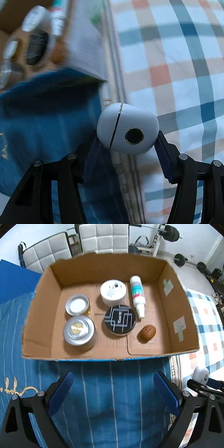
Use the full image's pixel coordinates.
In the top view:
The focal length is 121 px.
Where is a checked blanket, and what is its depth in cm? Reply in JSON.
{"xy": [197, 56], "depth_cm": 15.7}
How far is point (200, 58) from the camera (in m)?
0.16
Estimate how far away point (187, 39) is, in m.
0.16
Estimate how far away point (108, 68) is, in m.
0.17
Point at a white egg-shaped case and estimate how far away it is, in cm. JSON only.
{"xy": [128, 128], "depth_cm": 9.6}
